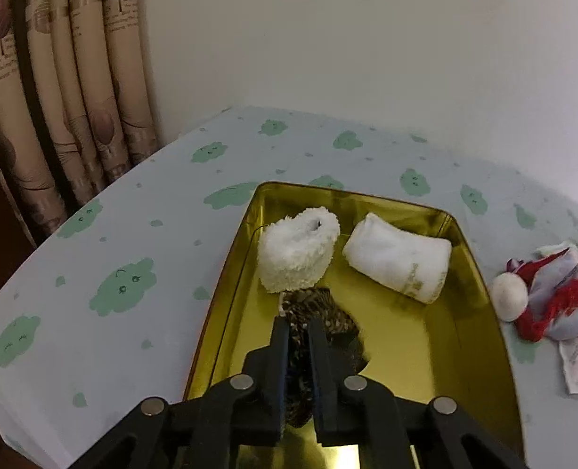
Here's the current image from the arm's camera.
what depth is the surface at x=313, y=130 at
45.9 cm
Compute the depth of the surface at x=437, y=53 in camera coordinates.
36.3 cm
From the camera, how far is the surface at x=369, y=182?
35.1 cm
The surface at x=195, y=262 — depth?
23.3 cm
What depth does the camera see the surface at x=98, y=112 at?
49.6 cm
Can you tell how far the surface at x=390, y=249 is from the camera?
21.0 cm
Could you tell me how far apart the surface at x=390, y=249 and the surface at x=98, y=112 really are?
64.1 cm
